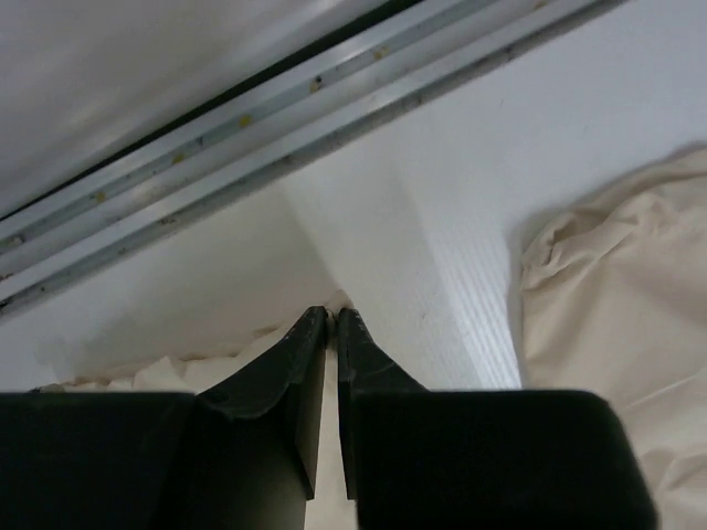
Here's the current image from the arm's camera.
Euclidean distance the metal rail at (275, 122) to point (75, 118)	3.9 inches
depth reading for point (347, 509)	10.1 inches
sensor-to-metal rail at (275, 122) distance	8.9 inches
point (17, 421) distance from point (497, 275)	9.1 inches
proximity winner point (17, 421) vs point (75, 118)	Point (17, 421)
